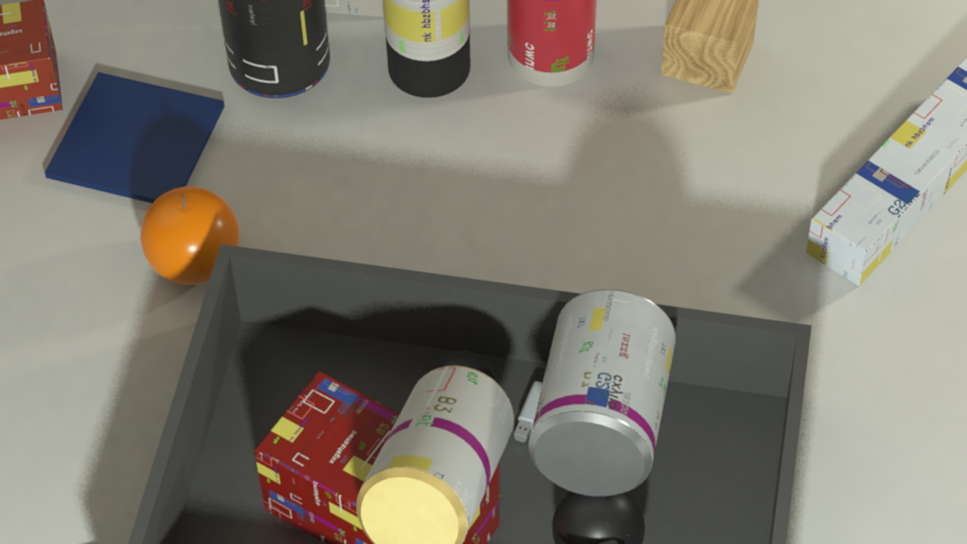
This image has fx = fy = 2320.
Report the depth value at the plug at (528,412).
about 1.48 m

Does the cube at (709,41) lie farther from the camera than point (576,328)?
yes

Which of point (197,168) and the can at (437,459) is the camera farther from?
point (197,168)

